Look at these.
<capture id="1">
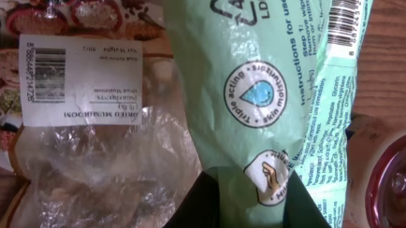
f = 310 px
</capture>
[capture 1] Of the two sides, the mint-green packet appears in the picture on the right.
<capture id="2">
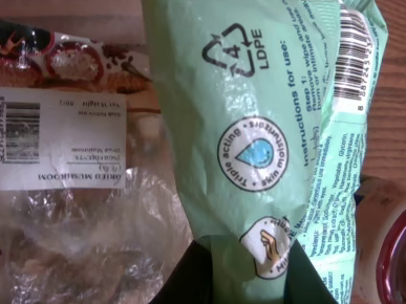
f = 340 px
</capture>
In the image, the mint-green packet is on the right.
